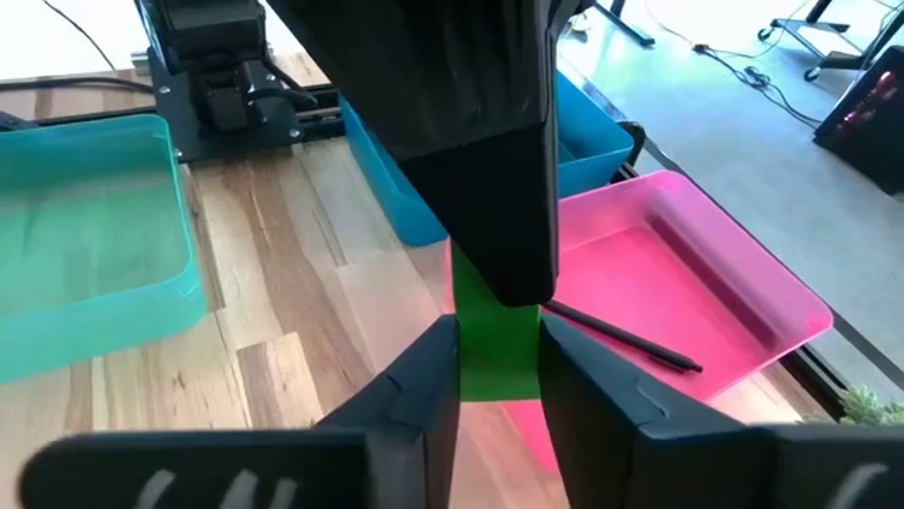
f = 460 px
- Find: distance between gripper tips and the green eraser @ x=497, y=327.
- Around 0.8 cm, I'd say.
